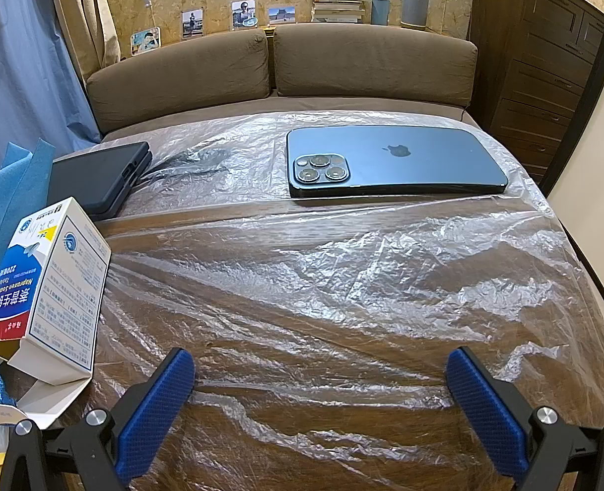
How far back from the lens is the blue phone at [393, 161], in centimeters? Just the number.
17.2
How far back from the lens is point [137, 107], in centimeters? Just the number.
118.4
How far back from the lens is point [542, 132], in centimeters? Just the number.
111.0
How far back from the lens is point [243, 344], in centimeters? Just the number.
11.1
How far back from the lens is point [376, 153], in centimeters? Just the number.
17.6
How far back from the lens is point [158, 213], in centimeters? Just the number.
16.3
